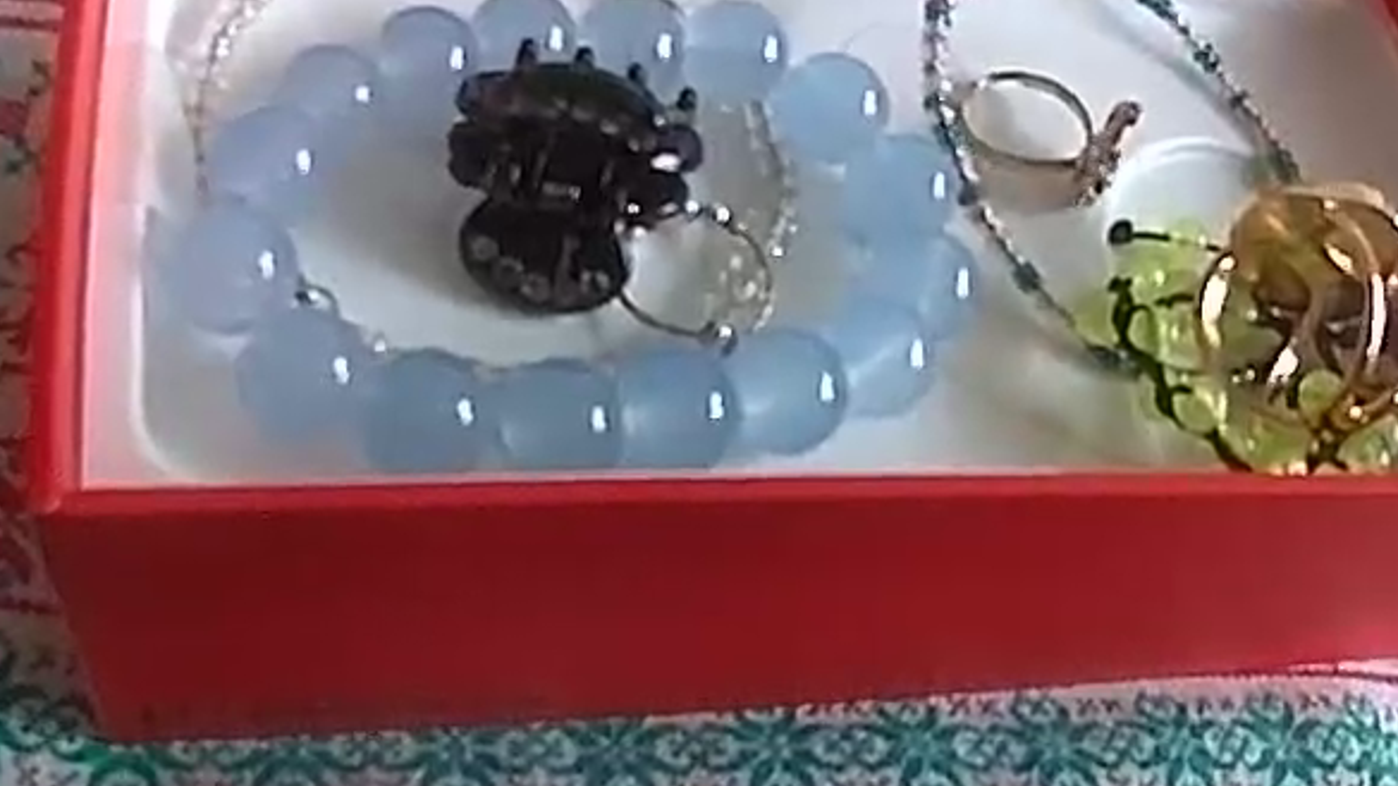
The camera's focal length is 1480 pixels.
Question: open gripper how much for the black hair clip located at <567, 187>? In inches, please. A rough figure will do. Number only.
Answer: 1

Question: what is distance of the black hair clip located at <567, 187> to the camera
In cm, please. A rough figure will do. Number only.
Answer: 13

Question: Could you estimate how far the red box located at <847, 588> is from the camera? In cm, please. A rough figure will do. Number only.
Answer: 13

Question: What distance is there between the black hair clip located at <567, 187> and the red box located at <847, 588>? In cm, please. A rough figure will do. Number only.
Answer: 4

